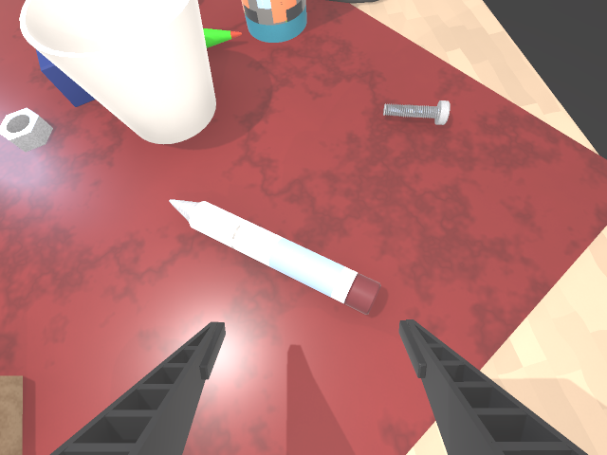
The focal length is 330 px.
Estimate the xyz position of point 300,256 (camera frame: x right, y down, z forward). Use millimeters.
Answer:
(-2, 15, 173)

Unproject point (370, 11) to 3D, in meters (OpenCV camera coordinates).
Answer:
(0.057, -0.183, 0.279)

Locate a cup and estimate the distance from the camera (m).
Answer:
(137, 72), 0.168 m

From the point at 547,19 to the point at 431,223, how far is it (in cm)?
197.5

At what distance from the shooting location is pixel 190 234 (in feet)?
0.666

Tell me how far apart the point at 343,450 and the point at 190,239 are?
13.9 centimetres

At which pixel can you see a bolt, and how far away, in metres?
(420, 111), 0.217 metres

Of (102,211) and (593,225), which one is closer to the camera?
(593,225)

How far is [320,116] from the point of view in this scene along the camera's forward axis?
23.4 cm

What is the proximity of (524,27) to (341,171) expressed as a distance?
1.882 metres

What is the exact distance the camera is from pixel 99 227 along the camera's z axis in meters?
0.210

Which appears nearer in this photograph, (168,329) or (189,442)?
(189,442)

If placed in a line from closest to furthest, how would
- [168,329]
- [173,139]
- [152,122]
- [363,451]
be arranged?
[363,451], [168,329], [152,122], [173,139]

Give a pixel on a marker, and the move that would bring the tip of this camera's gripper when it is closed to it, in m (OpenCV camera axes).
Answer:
(282, 254), offset (-0.014, -0.022, 0.055)

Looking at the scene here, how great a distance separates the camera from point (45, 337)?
0.600 ft

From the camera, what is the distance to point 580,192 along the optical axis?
0.645ft

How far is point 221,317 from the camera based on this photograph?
0.594 ft

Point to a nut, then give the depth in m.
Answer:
[30,134], 0.230 m

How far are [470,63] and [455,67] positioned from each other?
0.49 inches

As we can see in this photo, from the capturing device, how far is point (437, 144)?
0.218 m

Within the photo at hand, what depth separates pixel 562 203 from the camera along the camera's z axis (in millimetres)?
195
